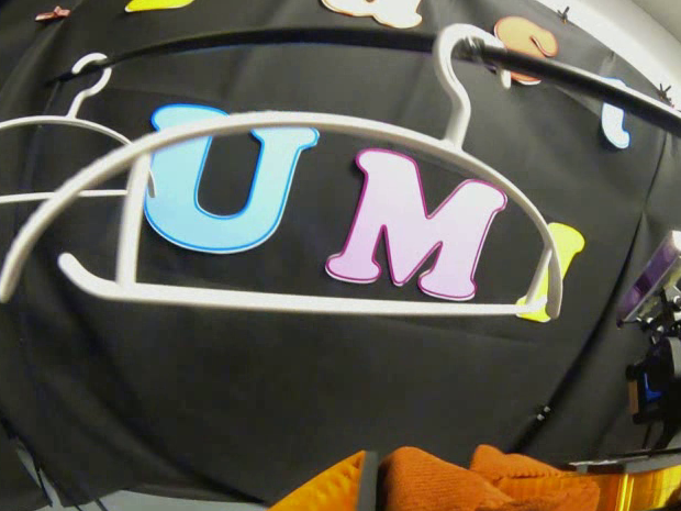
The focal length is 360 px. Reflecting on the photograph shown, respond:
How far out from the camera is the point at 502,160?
68.6cm

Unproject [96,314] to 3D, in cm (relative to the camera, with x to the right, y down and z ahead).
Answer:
(-56.4, 13.1, 64.9)

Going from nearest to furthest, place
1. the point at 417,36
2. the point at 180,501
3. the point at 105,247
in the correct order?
the point at 417,36
the point at 105,247
the point at 180,501

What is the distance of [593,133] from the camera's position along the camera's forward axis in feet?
2.13

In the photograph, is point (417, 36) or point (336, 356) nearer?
point (417, 36)

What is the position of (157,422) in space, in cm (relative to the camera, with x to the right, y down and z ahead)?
(-50.5, 47.6, 74.0)

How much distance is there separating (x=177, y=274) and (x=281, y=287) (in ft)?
0.72

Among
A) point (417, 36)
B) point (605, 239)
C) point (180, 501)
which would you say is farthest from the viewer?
point (180, 501)

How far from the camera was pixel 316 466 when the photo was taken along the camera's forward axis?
815 millimetres

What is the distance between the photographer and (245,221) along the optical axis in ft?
2.17

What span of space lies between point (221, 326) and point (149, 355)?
0.21 meters

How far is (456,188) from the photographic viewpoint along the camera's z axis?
2.266 feet

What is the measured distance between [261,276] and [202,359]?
10.33 inches

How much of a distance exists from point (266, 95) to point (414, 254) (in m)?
0.48

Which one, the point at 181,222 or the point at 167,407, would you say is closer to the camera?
the point at 181,222

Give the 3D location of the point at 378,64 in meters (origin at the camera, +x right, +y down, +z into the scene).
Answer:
(0.063, -0.455, 0.629)

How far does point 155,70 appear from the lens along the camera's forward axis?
1.842ft

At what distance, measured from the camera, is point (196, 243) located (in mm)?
653

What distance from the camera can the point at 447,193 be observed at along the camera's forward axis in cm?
69.2

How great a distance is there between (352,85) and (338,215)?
0.31 metres

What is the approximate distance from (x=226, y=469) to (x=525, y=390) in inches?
35.53

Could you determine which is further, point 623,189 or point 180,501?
point 180,501

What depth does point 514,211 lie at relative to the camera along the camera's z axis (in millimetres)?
704
